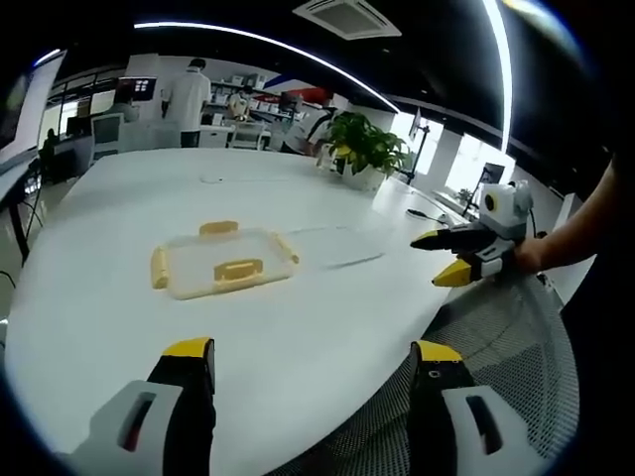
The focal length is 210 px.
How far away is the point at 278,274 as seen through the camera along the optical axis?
0.277 m

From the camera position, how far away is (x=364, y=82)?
4.118 meters

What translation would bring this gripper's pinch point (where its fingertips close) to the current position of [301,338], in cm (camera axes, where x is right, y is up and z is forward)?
(-1.1, -4.6, 7.8)

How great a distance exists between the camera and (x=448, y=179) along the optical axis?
428.2 cm

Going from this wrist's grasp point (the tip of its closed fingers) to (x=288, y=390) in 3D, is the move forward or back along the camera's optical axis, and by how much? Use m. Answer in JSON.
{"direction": "forward", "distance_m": 0.026}

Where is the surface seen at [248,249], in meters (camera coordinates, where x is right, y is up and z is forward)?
(-0.099, -0.006, 0.306)

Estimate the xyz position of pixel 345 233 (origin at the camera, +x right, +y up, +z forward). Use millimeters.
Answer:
(68, 25, 455)

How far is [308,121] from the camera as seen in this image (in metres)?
1.729

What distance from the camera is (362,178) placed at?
84.5 centimetres

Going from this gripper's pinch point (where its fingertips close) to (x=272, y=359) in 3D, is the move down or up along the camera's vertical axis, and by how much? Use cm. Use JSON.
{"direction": "down", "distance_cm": 5.6}

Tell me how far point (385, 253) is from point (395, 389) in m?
0.298

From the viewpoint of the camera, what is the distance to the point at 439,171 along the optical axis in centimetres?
442.4

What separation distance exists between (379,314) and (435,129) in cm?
591.1

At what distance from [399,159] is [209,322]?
871 millimetres

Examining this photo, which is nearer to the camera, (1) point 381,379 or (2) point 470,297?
(1) point 381,379

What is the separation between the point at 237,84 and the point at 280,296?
576.3cm

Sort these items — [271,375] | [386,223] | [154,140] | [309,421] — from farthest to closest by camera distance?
1. [154,140]
2. [386,223]
3. [271,375]
4. [309,421]

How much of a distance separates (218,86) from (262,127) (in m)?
2.469

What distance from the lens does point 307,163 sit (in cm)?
112.1

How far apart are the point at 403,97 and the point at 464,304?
605.4cm

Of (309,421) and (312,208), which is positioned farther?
(312,208)

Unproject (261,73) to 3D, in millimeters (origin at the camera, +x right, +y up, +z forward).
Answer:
(-1384, 4465, 3993)

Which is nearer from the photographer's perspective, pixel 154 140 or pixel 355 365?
pixel 355 365

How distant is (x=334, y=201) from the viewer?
0.628 m

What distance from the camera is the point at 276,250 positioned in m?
0.322

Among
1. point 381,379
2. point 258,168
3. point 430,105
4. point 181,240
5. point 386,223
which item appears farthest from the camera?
point 430,105

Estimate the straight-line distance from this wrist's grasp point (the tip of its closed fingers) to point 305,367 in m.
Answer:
0.082
